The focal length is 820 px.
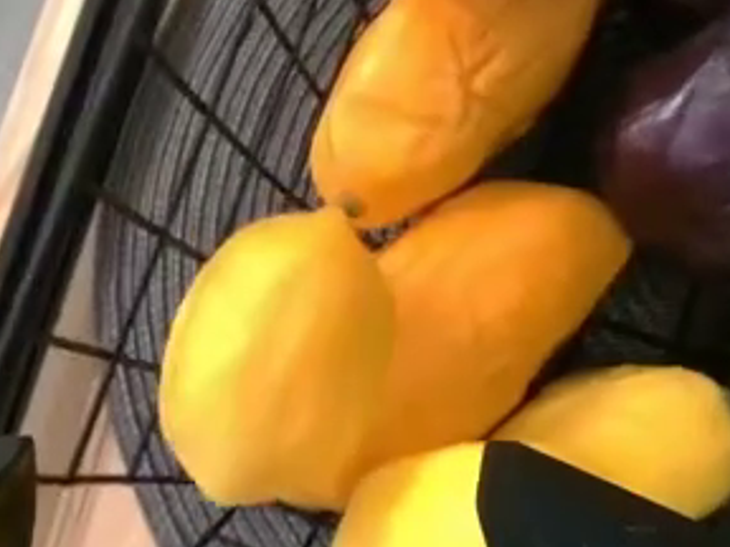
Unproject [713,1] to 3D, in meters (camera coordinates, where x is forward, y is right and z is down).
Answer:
(0.225, 0.083, -0.066)

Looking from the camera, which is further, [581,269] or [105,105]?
[105,105]

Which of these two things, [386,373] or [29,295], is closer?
[386,373]

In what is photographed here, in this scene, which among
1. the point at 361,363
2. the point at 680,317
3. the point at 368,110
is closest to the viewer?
the point at 361,363

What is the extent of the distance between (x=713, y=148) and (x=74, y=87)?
0.612ft

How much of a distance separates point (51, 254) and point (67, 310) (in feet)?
0.06

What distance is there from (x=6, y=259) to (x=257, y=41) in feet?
0.36

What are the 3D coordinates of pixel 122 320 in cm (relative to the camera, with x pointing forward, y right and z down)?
(26.3, -8.0, 1.5)

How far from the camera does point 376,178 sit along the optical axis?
0.690 feet

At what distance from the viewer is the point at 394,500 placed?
17.9 centimetres

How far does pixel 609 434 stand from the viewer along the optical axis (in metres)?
0.20

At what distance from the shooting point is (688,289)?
0.842ft

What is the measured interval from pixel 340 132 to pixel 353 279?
0.168ft

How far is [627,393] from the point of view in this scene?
0.21 meters

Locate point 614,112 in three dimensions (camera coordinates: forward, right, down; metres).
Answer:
(0.206, 0.056, -0.036)

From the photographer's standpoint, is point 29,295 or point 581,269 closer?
point 581,269

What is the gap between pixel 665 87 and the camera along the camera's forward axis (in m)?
0.20

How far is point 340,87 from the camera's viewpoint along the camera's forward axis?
0.697 feet

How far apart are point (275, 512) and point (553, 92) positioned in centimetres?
14.4

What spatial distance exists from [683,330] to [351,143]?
0.11 m

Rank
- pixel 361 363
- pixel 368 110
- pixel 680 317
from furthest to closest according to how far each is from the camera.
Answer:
pixel 680 317, pixel 368 110, pixel 361 363

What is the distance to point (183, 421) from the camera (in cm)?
17.5

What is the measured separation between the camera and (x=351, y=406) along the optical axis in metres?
0.18
